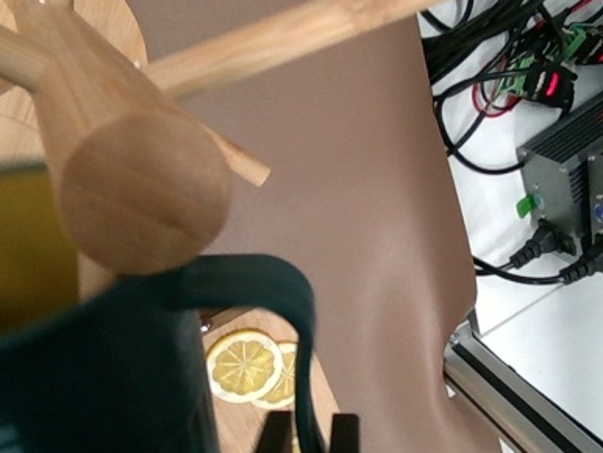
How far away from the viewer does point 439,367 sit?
547 millimetres

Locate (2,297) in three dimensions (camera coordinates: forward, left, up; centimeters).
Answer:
(15.6, 7.4, -1.8)

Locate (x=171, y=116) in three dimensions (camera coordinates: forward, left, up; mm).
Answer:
(104, 22, 18)

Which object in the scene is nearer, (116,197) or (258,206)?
(116,197)

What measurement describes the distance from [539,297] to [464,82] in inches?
11.06

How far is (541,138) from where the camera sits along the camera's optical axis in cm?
50.5

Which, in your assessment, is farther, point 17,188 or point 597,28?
point 597,28

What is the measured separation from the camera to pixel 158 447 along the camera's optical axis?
123mm

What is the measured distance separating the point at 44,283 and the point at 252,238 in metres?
0.276

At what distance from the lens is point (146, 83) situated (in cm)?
11.9

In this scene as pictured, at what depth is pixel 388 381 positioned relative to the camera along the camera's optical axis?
0.532 meters

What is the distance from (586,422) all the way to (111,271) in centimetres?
78.7

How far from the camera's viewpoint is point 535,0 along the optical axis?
37.1cm

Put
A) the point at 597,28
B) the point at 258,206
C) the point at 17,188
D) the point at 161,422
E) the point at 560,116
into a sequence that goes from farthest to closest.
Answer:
the point at 560,116 > the point at 597,28 > the point at 258,206 > the point at 17,188 > the point at 161,422

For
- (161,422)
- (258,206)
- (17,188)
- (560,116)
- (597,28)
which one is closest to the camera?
(161,422)

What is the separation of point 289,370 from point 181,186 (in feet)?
1.248

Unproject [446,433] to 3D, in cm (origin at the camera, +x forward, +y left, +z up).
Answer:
(59.4, -14.6, -20.9)

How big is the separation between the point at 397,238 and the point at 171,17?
0.234 m

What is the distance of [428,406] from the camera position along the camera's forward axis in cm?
56.5

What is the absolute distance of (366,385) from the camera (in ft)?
1.722

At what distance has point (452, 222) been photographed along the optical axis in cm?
49.5

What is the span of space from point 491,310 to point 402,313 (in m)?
0.127

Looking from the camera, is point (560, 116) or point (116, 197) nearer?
point (116, 197)
